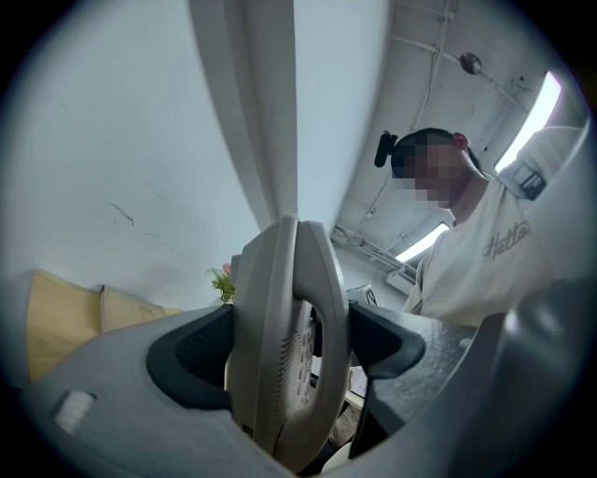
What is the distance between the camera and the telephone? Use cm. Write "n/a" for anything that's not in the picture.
Approx. 6 centimetres.

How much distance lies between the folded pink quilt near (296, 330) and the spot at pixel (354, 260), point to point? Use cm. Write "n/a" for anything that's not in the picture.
n/a

